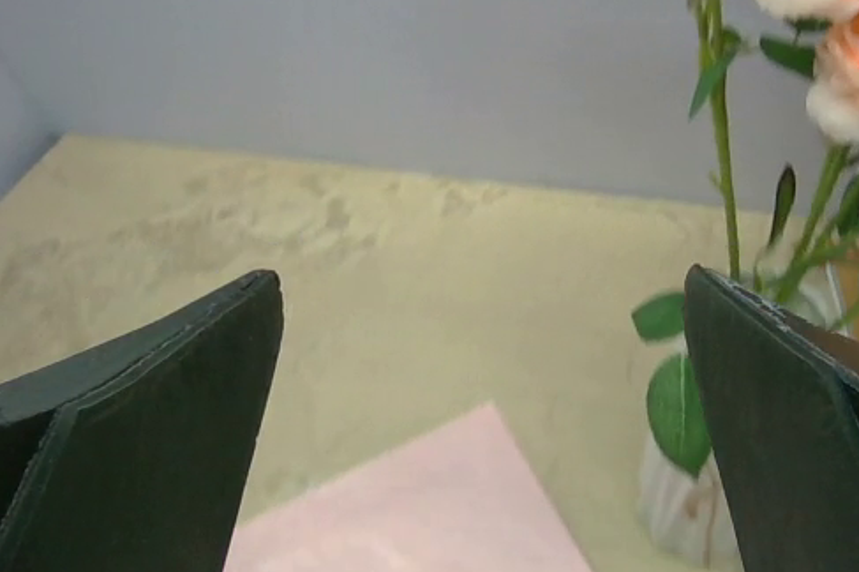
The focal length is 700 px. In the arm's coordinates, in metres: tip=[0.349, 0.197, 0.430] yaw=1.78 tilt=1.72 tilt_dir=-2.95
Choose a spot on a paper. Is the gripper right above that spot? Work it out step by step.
Paper: at (443, 525)
Going straight down, the gripper lands: below the picture
Gap right in the picture ~ -0.063 m
Gap up in the picture ~ 0.122 m
Picture right, in the arm's axes = (cos(yaw), sin(yaw)) = (cos(1.78), sin(1.78)) = (-0.208, 0.978)
Picture up, in the arm's axes = (-sin(yaw), cos(yaw)) = (-0.978, -0.208)
Move = gap right * picture right + gap up * picture up = -0.063 * (-0.208, 0.978) + 0.122 * (-0.978, -0.208) = (-0.106, -0.087) m
Goal = tip + move = (0.349, 0.197) + (-0.106, -0.087) = (0.243, 0.110) m
Length of the move = sqrt((-0.106)**2 + (-0.087)**2) = 0.137 m
Lined up (within 0.02 m)? 0.137 >= 0.02, so no
